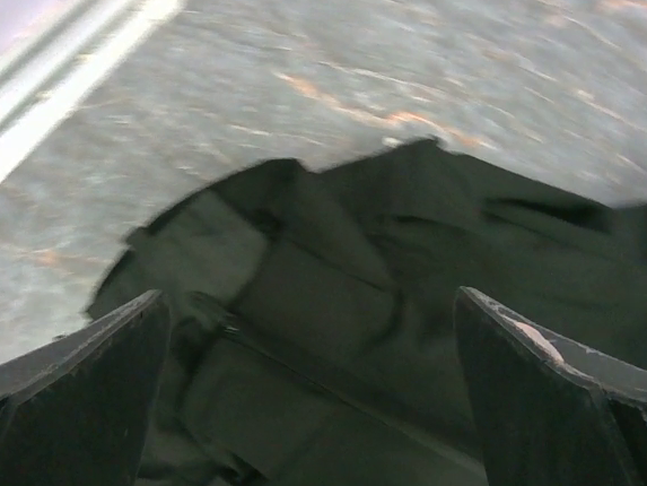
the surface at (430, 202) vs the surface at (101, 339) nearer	the surface at (101, 339)
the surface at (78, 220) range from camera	30.2 cm
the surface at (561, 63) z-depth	44.5 cm
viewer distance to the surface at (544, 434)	9.2 cm
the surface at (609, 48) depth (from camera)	46.7 cm
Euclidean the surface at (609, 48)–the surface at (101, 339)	52.8 cm
